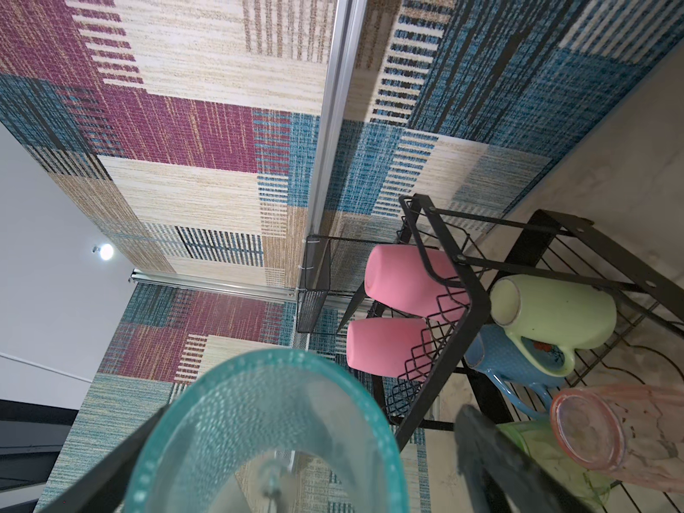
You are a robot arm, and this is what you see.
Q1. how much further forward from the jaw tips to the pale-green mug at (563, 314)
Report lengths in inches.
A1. 8.1

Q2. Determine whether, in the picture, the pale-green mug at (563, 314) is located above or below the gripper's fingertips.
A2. above

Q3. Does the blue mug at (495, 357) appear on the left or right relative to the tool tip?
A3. right

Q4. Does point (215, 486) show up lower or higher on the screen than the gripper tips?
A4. lower

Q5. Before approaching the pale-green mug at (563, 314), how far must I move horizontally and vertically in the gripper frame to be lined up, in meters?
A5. 0.277 to the right / 0.116 down

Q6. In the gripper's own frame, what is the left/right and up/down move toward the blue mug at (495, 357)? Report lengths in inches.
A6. 9.2 to the right / 7.8 down

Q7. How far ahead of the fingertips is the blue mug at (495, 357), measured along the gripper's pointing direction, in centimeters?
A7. 22.6

